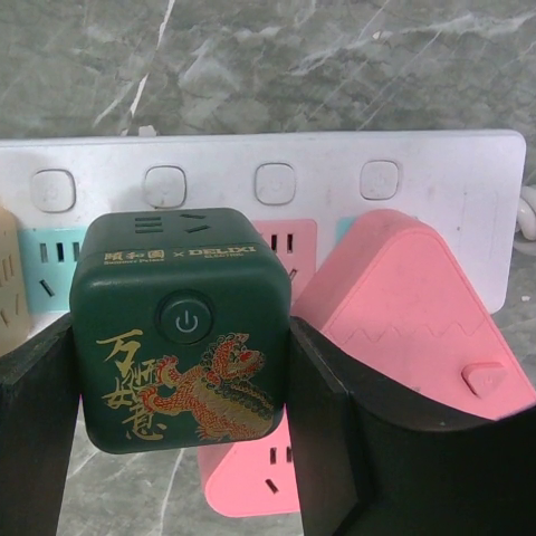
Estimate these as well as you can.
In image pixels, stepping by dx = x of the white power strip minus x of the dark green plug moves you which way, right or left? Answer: Right
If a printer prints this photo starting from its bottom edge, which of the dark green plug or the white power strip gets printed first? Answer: The dark green plug
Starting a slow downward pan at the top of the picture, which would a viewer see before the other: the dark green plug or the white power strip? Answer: The white power strip
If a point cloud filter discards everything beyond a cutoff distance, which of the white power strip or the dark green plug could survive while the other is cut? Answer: The dark green plug
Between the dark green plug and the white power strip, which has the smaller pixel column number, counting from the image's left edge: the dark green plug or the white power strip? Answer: The dark green plug
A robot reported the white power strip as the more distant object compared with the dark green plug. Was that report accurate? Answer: Yes
